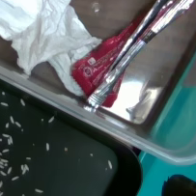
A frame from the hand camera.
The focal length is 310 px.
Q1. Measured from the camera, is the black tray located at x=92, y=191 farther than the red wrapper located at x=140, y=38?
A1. Yes.

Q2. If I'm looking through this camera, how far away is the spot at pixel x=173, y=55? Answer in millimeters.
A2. 300 millimeters.

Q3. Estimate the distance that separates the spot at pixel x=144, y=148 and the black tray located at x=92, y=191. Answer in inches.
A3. 4.4 inches.

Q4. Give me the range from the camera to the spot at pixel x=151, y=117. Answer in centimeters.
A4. 29.5 centimeters.

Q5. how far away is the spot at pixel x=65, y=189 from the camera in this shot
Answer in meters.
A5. 0.287 meters.

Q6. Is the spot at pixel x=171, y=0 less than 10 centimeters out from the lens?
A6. No.

